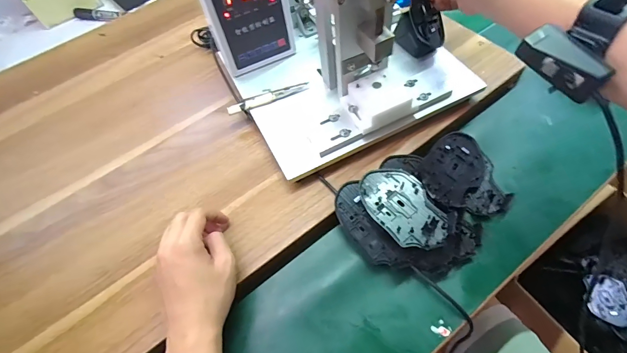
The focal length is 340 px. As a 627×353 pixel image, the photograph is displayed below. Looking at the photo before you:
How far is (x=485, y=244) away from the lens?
15.94 inches

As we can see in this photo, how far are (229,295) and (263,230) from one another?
0.295 ft

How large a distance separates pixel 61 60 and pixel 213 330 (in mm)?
613

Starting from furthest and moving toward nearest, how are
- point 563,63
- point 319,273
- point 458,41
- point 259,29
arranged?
1. point 458,41
2. point 259,29
3. point 319,273
4. point 563,63

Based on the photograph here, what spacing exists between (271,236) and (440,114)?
27.8 cm

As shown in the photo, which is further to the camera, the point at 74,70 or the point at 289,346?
the point at 74,70

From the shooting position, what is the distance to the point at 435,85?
468 millimetres

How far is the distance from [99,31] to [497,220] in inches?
30.59

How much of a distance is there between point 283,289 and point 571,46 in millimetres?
362

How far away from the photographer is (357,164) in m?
0.443

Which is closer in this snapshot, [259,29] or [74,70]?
[259,29]

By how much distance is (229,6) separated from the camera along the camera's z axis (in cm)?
44.9

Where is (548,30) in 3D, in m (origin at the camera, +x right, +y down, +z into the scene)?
(0.199, -0.123, 0.287)

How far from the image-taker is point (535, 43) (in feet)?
0.941

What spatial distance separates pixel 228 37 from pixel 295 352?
0.406 meters

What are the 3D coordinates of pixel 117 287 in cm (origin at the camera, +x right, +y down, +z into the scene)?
(-21.9, 12.5, 39.3)

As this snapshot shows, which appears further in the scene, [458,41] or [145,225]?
[458,41]

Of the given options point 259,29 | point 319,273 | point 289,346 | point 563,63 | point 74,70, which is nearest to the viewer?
point 563,63

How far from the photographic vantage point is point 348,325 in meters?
0.375

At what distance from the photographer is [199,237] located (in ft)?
1.162

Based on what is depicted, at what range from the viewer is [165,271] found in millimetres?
339

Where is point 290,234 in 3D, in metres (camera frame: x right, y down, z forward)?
(-0.027, 0.070, 0.415)

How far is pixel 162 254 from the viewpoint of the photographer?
349 mm
